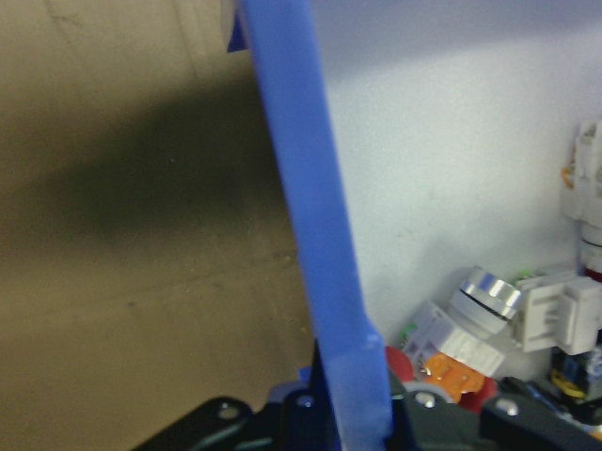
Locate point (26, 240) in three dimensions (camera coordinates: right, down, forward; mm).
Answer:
(-172, 9, 269)

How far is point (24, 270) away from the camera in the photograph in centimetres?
27.6

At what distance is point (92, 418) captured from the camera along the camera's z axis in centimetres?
30.8

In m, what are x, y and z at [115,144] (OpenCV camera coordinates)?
(-0.111, -0.048, 0.253)

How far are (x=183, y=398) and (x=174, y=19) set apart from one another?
244mm

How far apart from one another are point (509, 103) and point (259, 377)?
0.762ft

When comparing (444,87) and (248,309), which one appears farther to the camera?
(248,309)

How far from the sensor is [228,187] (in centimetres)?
26.3

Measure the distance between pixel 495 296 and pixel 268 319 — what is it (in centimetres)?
14.0

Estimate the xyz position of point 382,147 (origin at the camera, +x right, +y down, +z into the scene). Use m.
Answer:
(0.043, -0.044, 0.243)

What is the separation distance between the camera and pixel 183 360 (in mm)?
296

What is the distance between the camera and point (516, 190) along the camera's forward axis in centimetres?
25.9

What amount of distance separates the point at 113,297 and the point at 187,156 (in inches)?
4.19

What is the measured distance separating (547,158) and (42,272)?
1.040 ft

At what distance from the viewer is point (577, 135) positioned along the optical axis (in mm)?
251

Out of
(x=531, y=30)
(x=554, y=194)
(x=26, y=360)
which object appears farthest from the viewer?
(x=26, y=360)

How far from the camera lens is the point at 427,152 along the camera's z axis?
0.25 metres

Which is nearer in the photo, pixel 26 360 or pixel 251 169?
pixel 251 169

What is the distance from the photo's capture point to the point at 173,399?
0.30 metres

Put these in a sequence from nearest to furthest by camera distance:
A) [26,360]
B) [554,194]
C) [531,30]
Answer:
1. [531,30]
2. [554,194]
3. [26,360]

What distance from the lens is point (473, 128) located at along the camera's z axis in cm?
24.7

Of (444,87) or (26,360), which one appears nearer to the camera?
(444,87)
